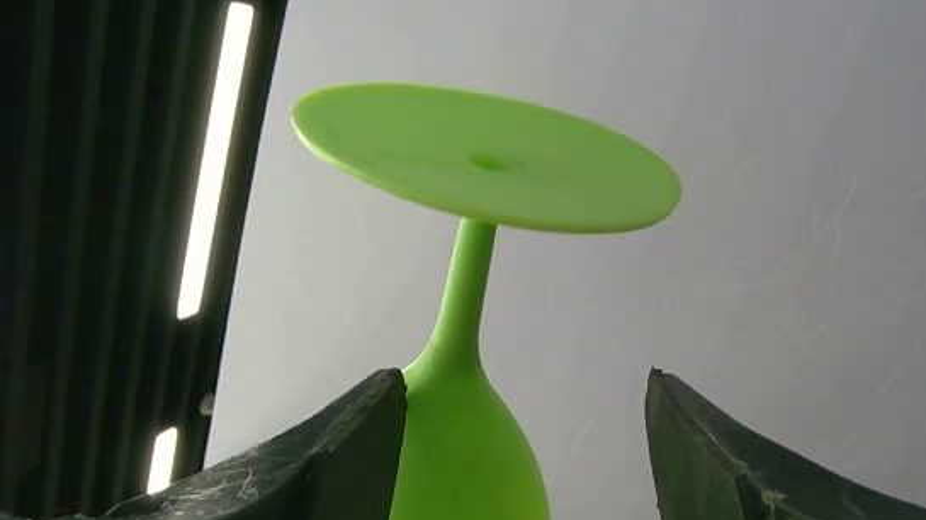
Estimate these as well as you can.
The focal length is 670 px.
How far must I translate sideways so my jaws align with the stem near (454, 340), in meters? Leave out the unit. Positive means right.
-0.018

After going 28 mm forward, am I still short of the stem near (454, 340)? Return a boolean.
False

